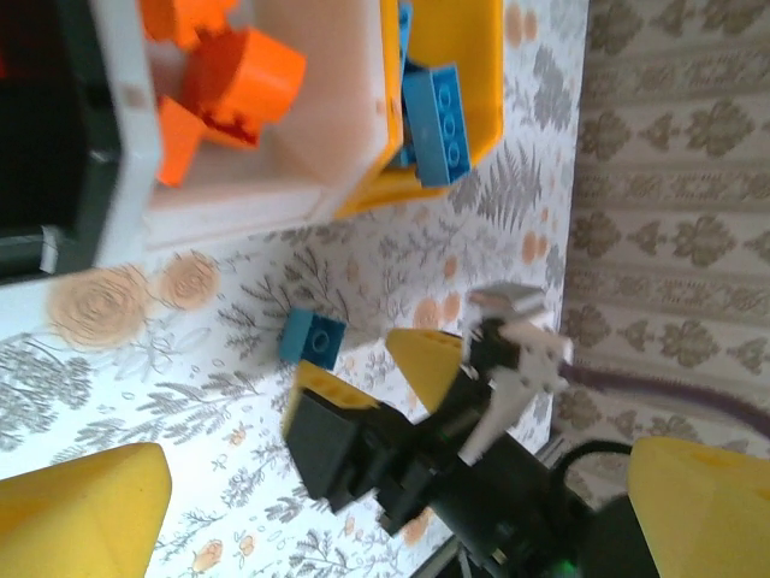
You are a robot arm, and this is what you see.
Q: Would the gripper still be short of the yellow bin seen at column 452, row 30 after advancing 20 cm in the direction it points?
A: yes
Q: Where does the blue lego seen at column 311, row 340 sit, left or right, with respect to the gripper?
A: left
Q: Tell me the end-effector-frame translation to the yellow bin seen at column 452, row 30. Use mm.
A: right 39 mm / up 91 mm / forward 277 mm
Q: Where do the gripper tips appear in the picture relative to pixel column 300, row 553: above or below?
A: above
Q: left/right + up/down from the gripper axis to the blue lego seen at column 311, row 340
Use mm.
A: left 50 mm / down 79 mm
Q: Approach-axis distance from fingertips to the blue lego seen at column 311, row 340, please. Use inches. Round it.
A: ~7 in
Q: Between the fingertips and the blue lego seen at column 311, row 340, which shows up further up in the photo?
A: the blue lego seen at column 311, row 340
